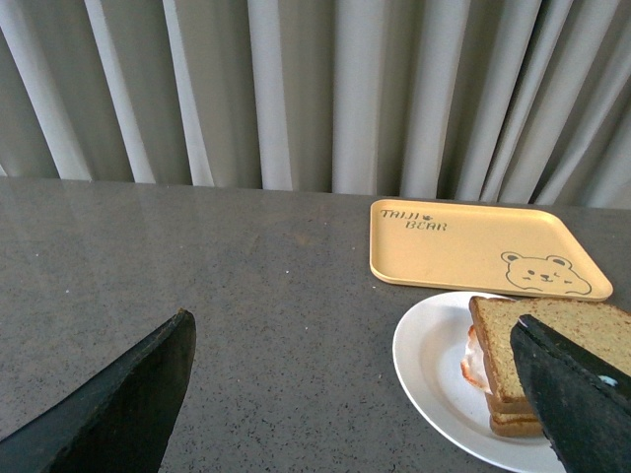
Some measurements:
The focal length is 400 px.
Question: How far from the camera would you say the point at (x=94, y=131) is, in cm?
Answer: 73.8

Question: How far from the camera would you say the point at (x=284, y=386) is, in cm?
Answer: 37.2

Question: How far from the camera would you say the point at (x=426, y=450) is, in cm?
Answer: 32.3

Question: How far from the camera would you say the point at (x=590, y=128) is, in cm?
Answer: 61.1

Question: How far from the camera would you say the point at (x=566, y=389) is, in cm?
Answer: 8.1

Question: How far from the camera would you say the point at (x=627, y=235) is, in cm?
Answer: 61.8

